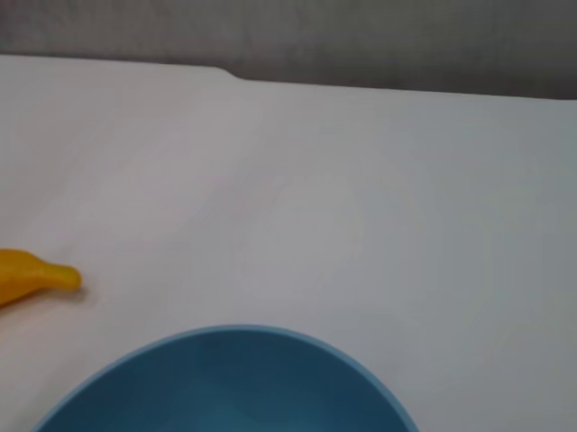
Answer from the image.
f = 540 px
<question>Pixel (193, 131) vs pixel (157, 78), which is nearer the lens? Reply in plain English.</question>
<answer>In this photo, of pixel (193, 131) and pixel (157, 78), the one closer to the camera is pixel (193, 131).</answer>
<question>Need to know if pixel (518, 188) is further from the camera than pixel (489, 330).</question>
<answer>yes</answer>
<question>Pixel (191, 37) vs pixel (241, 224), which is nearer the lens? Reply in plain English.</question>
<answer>Checking pixel (191, 37) against pixel (241, 224), the one with less depth is pixel (241, 224).</answer>
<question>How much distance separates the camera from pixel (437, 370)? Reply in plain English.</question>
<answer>The depth at pixel (437, 370) is 28.1 centimeters.</answer>
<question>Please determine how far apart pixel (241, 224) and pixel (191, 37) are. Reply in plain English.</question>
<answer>The 3D distance between pixel (241, 224) and pixel (191, 37) comes to 32.7 centimeters.</answer>
